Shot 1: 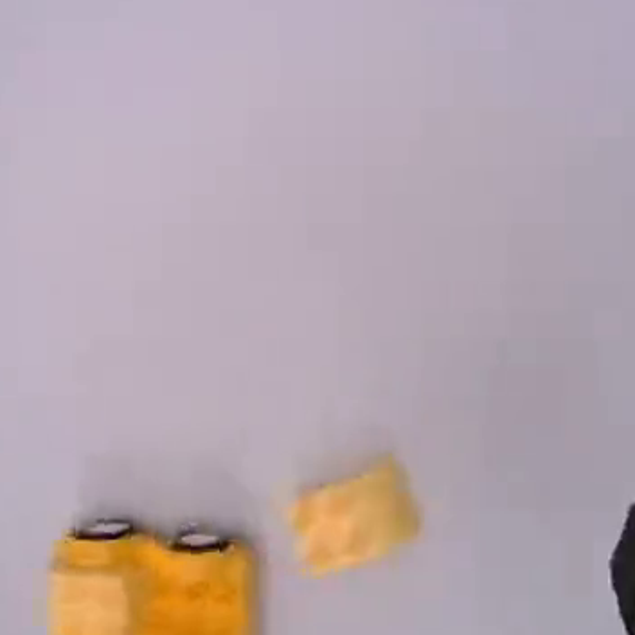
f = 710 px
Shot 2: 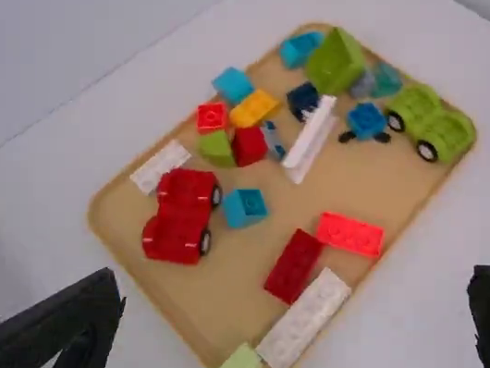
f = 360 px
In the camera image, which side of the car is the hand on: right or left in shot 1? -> Right.
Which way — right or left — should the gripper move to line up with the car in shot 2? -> Right.
